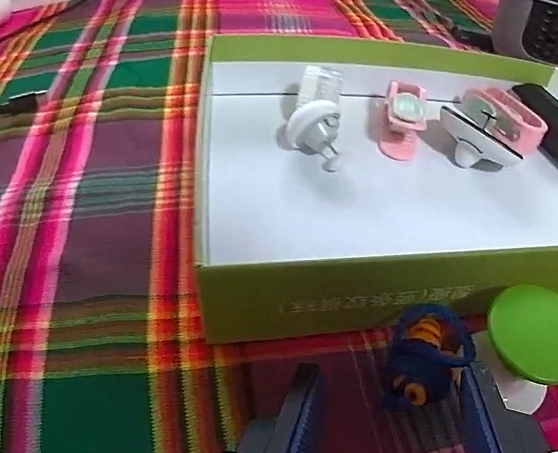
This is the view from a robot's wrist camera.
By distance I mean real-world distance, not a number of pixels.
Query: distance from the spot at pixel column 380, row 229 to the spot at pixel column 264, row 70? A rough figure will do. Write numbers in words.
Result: one hundred seven millimetres
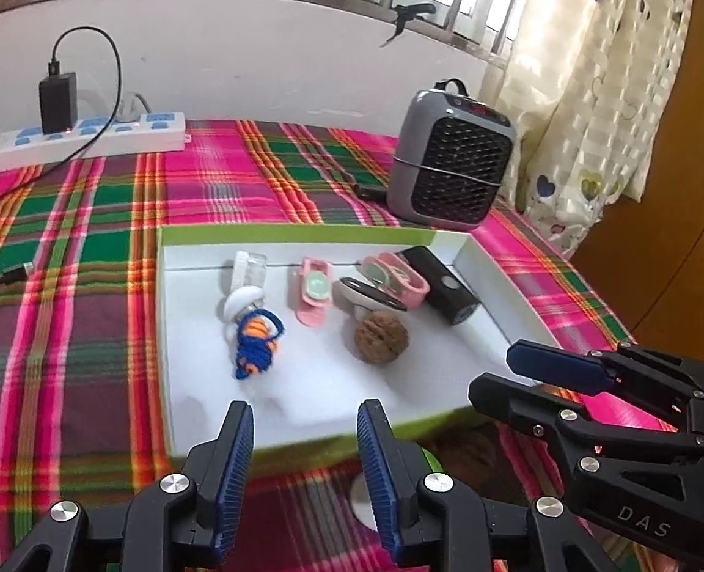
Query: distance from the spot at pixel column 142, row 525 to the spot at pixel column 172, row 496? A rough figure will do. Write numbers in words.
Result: eleven millimetres
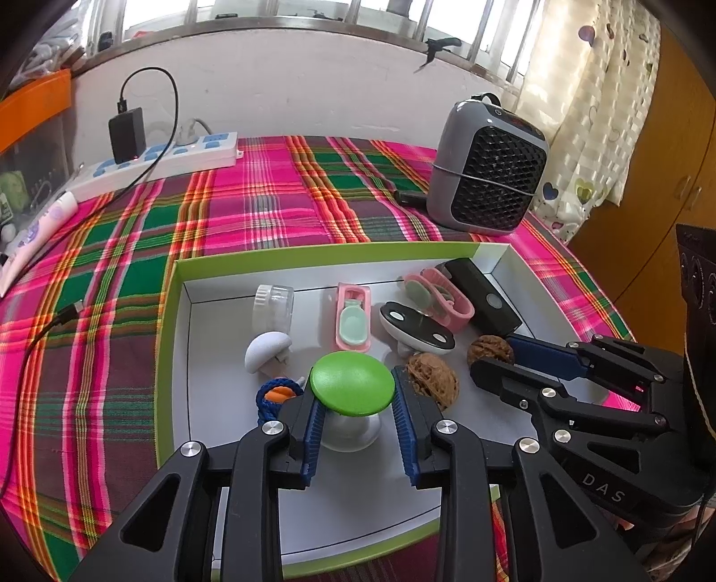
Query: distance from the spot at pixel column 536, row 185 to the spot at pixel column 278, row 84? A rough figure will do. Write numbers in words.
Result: four hundred twenty-two millimetres
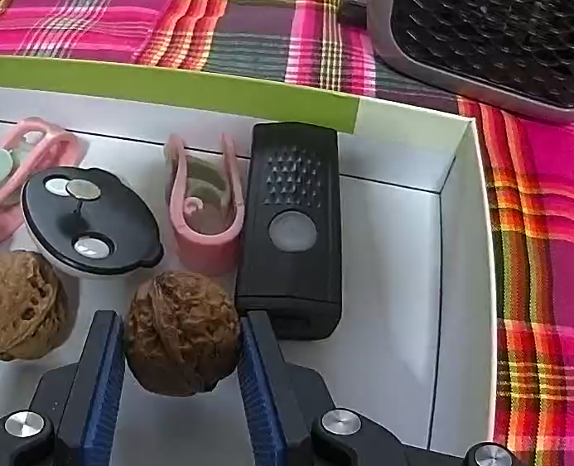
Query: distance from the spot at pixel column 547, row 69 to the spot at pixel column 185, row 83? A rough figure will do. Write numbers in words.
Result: one hundred forty-one millimetres
